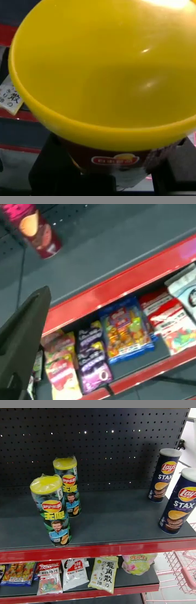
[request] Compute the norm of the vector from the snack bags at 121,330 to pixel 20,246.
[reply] roughly 422 mm
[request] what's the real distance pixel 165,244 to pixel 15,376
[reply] About 308 mm apart.
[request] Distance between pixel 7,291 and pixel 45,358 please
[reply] Somewhere around 444 mm.
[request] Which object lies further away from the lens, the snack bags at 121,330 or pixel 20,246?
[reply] The snack bags at 121,330, I'd say.
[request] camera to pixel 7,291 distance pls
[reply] I'd estimate 494 mm.
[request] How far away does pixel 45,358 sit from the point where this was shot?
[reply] Looks like 855 mm.
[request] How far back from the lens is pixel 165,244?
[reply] 326 mm, roughly.
